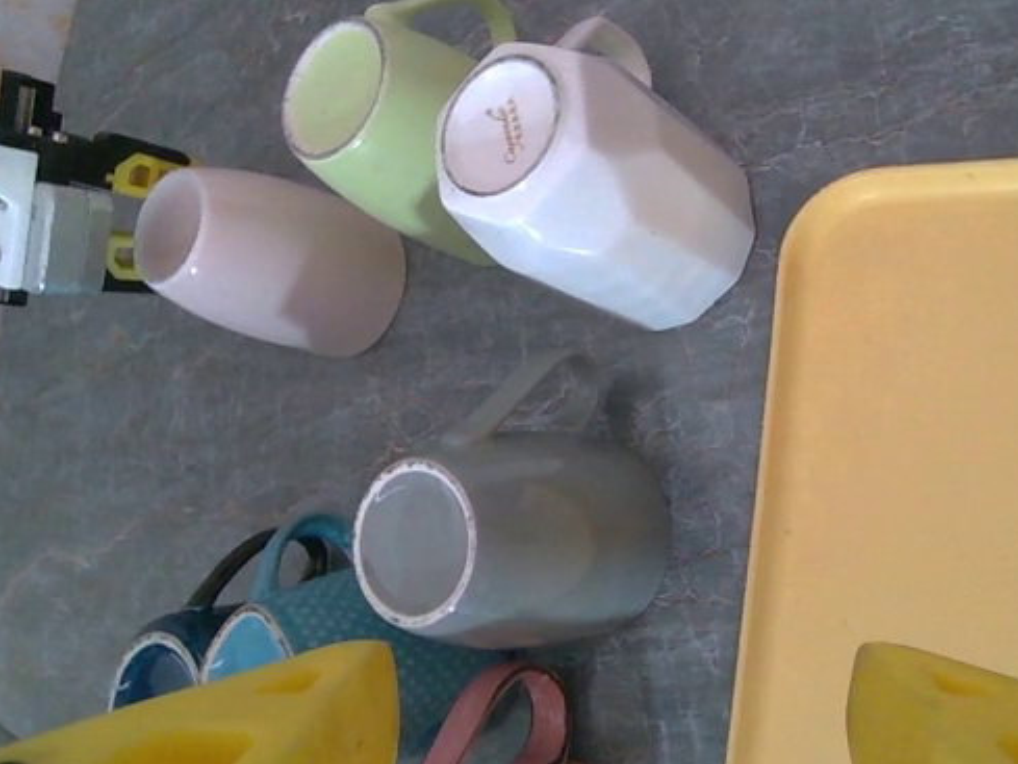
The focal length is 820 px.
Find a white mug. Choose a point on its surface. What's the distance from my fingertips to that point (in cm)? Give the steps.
Where the fingertips would meet: pixel (625, 680), depth ≈ 9.3 cm
White mug: pixel (575, 173), depth ≈ 24.0 cm
Forward = object depth - fingertip depth = 24.0 - 9.3 = 14.7 cm
Right of the fingertips ≈ -1.4 cm
Down from the fingertips ≈ -9.4 cm
Total distance = sqrt(forward^2 + right^2 + down^2) = sqrt(14.7^2 + (-1.4)^2 + (-9.4)^2) = 17.5 cm
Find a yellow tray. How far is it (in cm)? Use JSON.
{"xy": [996, 494], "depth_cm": 26.4}
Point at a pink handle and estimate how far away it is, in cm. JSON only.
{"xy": [542, 756], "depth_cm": 31.1}
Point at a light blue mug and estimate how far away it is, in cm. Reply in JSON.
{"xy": [311, 615], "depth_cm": 28.6}
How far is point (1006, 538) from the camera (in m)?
0.261
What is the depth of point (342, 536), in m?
0.379
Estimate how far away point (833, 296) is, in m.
0.300
